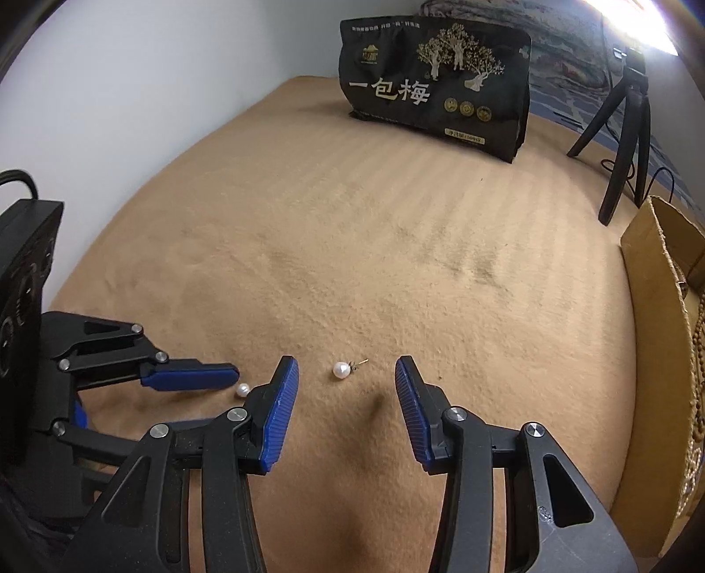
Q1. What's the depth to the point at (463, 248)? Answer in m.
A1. 0.177

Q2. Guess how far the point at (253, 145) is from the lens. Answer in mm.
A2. 320

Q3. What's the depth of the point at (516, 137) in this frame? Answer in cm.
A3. 20.9

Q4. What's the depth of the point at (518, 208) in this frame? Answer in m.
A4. 0.193

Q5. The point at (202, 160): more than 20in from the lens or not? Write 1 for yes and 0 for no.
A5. 0

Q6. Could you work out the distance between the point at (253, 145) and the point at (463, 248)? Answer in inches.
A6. 12.1

